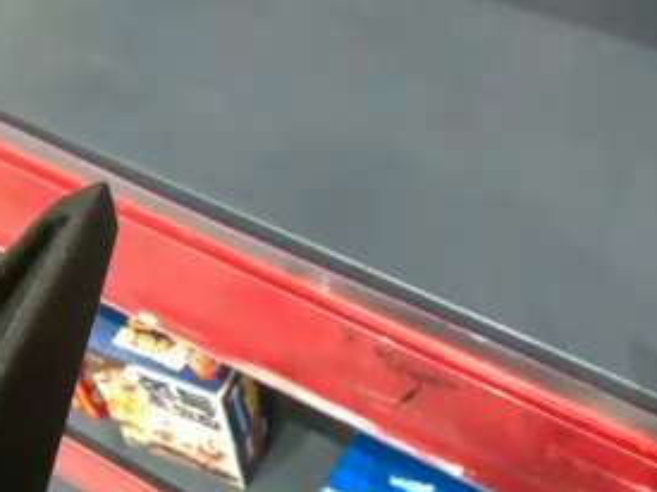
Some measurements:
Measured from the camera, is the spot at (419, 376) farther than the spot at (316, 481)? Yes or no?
No
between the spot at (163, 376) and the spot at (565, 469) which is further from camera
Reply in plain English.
The spot at (163, 376), I'd say.
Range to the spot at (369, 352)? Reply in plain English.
It's about 269 millimetres away.
